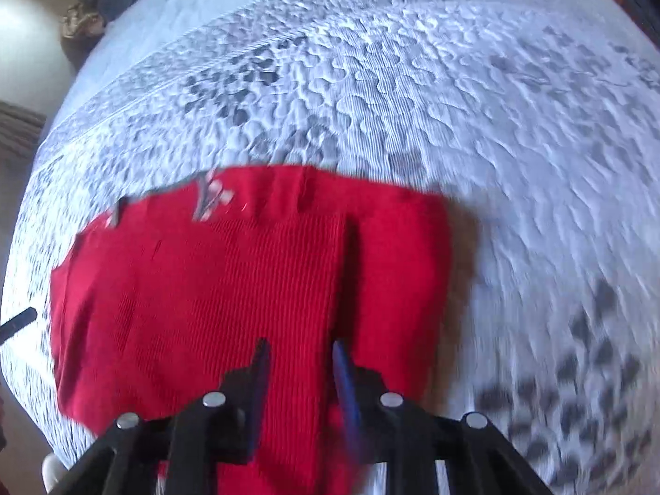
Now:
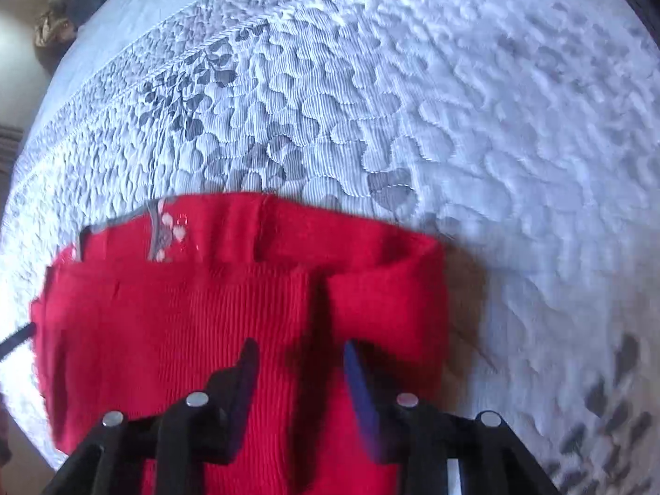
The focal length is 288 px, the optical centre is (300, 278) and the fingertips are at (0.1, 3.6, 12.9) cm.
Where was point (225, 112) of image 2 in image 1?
[269, 105]
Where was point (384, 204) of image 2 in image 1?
[400, 174]
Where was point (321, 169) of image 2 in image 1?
[352, 150]
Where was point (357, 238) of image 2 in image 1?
[381, 197]
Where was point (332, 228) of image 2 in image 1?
[362, 190]
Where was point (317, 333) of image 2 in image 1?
[348, 268]
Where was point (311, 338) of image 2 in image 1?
[344, 271]
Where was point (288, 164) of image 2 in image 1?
[325, 146]
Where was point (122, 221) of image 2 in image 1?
[165, 190]
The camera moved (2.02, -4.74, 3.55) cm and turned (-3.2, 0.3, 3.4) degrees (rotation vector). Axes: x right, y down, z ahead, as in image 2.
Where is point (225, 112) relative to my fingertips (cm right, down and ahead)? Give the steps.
In image 1: (269, 105)
Lens distortion: too large to triangulate
Depth: about 20.8 cm
Right of the camera: about -6.4 cm
Down from the camera: about -14.1 cm
From the fingertips = (right, down, depth) - fingertips = (-6.4, -14.1, 20.8) - (0.1, 3.6, 12.9) = (-6.5, -17.7, 7.9) cm
Between the fingers? no
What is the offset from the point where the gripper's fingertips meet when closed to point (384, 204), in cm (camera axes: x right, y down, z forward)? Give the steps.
In image 1: (400, 174)
Lens distortion: too large to triangulate
Depth: about 14.1 cm
Right of the camera: about 4.3 cm
Down from the camera: about -3.8 cm
From the fingertips = (right, down, depth) - fingertips = (4.3, -3.8, 14.1) - (0.1, 3.6, 12.9) = (4.2, -7.4, 1.2) cm
Between the fingers? no
